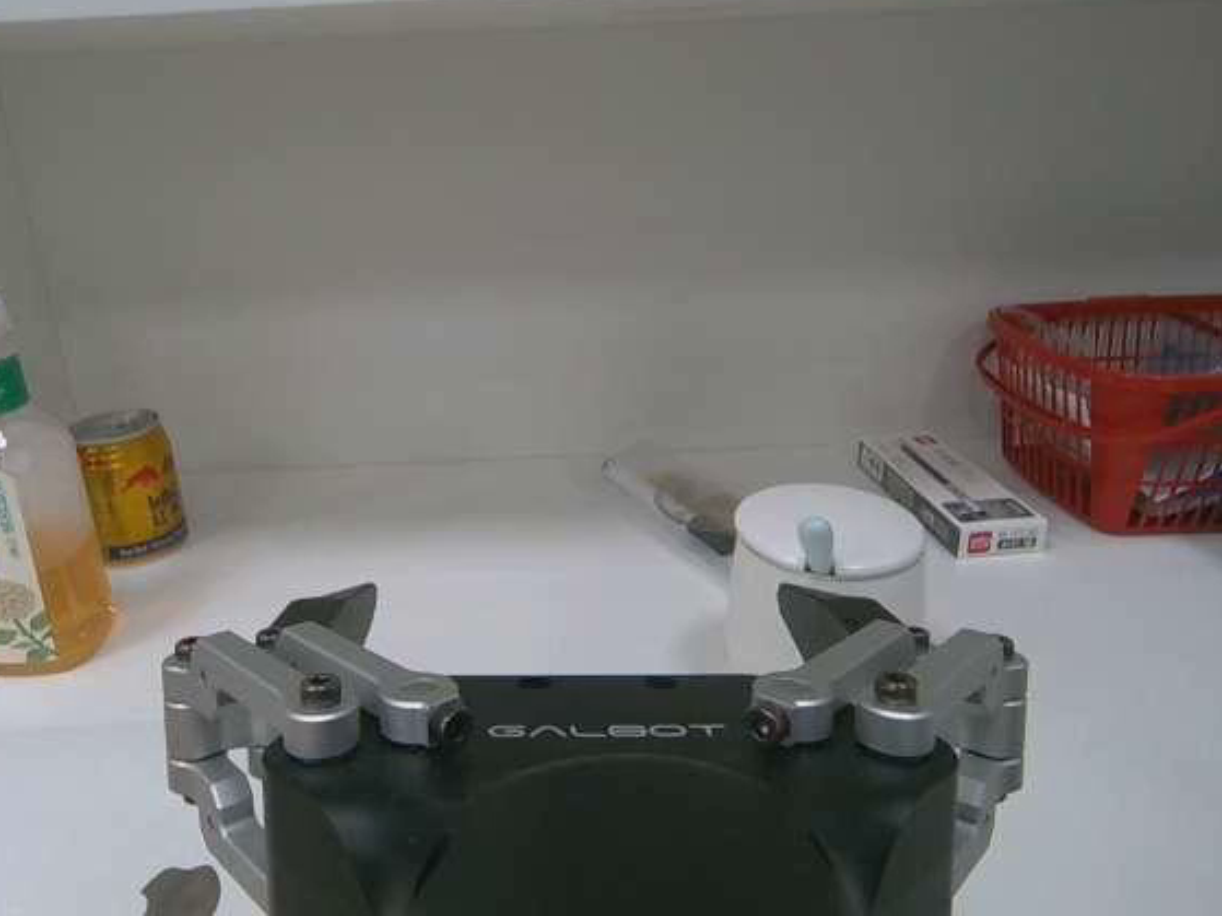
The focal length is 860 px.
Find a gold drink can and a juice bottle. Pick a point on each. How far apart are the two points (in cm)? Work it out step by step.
Gold drink can: at (127, 488), depth ≈ 55.9 cm
Juice bottle: at (12, 501), depth ≈ 43.3 cm
Gap across the image ≈ 0.5 cm
Depth gap = 55.9 - 43.3 = 12.6 cm
Straight-line distance = sqrt(gap across the image^2 + depth gap^2) = sqrt(0.5^2 + 12.6^2) = 12.6 cm
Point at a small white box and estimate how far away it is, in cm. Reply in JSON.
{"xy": [952, 497], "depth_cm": 56.8}
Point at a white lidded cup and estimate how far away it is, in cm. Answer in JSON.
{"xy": [827, 573], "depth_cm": 36.3}
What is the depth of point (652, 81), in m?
0.614
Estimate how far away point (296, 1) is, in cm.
37.7
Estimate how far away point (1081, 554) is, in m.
0.537
